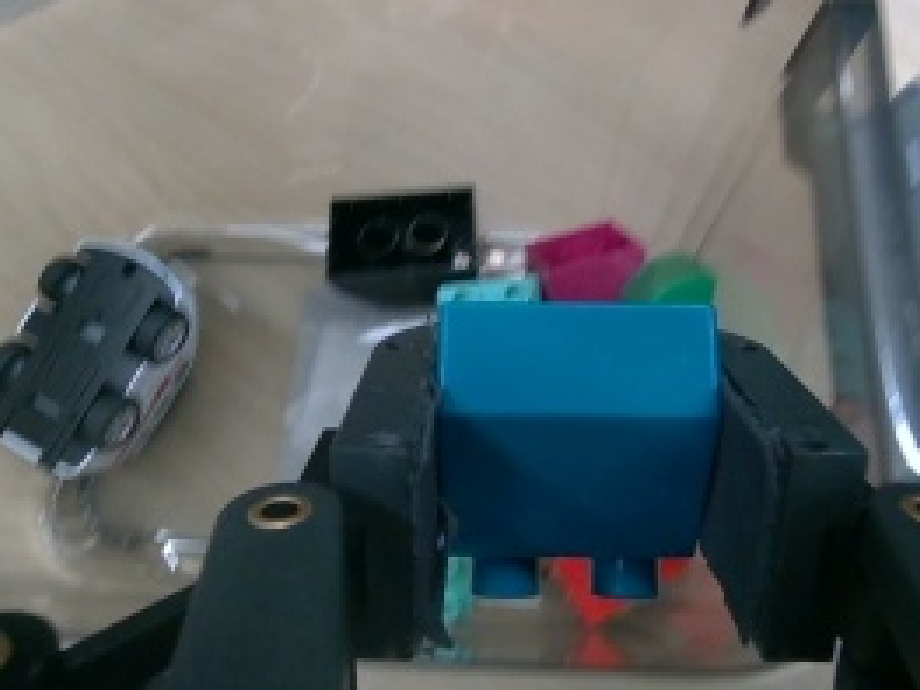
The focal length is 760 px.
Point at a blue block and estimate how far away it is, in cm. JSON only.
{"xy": [575, 418], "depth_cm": 8.6}
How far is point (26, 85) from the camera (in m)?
0.307
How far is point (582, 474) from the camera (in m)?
0.089
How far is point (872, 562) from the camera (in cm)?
6.7
